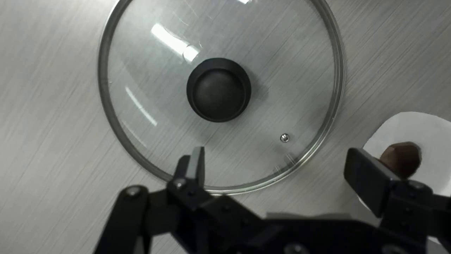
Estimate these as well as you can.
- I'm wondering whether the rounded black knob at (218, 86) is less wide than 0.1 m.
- Yes
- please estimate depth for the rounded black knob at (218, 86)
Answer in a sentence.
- From where the picture was taken, the rounded black knob at (218, 86) is about 0.217 m away.
